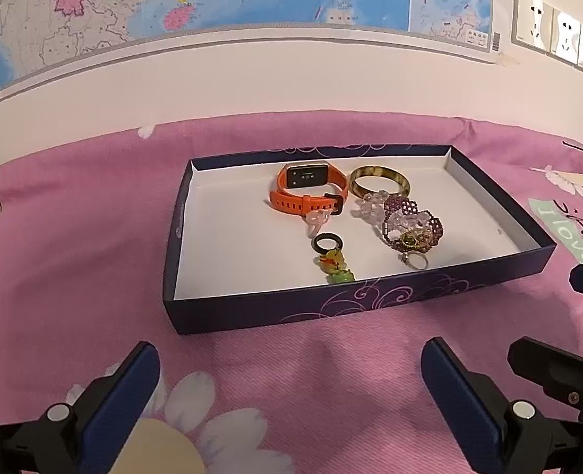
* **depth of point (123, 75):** 327 mm
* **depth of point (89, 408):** 64 mm
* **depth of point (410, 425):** 140 mm
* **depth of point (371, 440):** 135 mm
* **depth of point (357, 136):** 391 mm
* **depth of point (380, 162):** 341 mm
